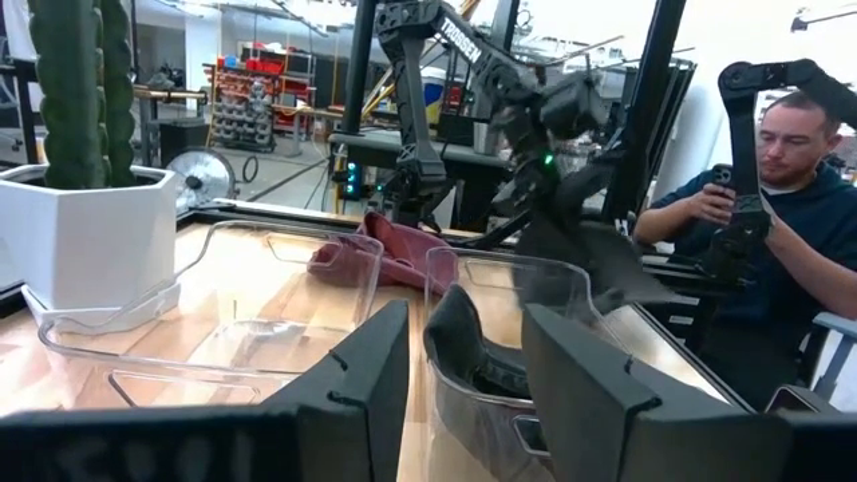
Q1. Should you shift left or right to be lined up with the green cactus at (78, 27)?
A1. Left!

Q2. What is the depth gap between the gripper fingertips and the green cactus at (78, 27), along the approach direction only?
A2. 29.7 cm along the approach axis.

